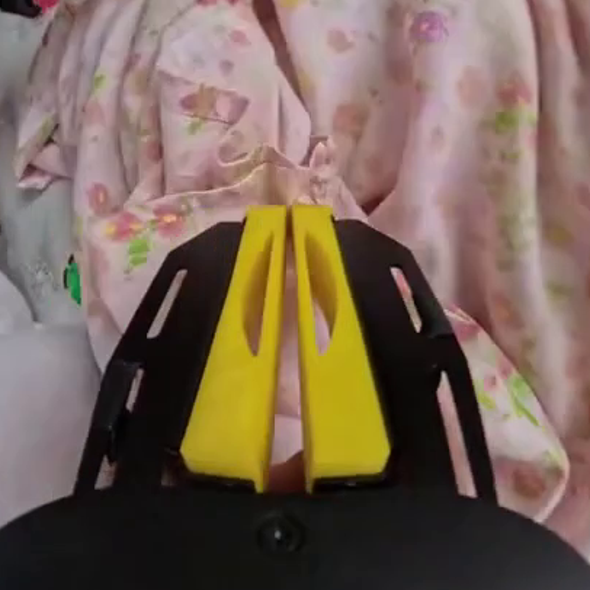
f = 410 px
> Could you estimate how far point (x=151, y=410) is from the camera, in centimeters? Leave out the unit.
7.0
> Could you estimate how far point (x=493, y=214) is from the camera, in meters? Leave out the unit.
0.164
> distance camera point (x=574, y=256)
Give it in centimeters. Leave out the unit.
15.7
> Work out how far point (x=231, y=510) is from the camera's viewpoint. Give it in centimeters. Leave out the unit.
5.3
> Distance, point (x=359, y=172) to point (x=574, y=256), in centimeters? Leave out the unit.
10.7
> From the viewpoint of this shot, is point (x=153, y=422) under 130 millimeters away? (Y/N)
Y
